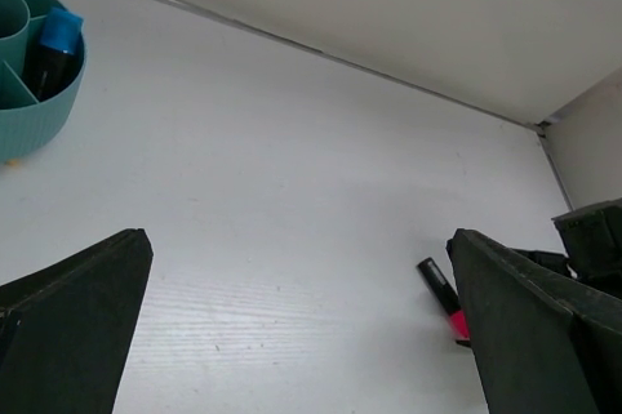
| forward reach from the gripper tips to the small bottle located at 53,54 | 25.6 cm |
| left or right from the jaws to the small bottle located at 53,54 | Left |
